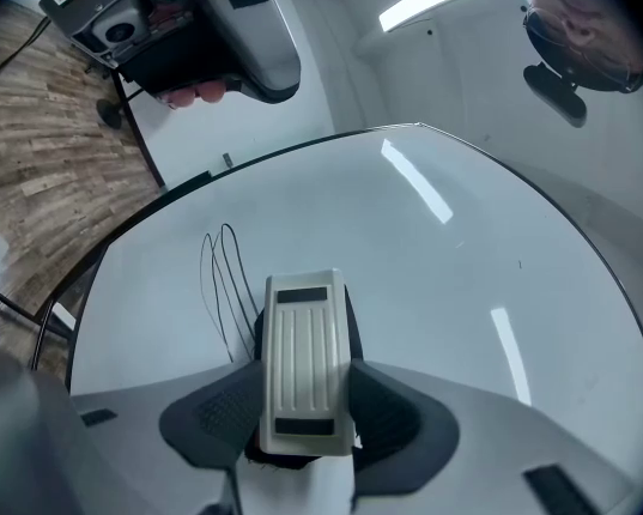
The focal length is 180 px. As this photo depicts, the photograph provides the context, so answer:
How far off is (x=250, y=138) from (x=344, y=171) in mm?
2254

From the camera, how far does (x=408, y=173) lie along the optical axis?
10.00 inches

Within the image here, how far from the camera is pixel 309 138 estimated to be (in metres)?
2.150

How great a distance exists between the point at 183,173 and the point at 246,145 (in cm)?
83.1

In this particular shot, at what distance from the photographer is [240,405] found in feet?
0.189

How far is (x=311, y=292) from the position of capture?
104 mm

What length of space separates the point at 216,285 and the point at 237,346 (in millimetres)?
71

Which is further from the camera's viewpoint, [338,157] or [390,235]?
[338,157]

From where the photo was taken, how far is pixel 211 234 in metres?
0.214

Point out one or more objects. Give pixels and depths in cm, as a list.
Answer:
- eraser (303, 359): 8.8 cm

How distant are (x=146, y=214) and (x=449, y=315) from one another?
53.6 centimetres

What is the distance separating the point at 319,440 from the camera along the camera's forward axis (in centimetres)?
6.5

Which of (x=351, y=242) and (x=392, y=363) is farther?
(x=351, y=242)

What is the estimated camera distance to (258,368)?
0.081m

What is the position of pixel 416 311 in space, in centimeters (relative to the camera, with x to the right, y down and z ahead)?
(7.3, 4.0, 12.7)

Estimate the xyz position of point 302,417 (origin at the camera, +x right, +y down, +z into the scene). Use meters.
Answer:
(-0.008, 0.081, 0.072)

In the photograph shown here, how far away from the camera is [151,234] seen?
0.245 meters

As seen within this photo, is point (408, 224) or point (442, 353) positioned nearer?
point (442, 353)
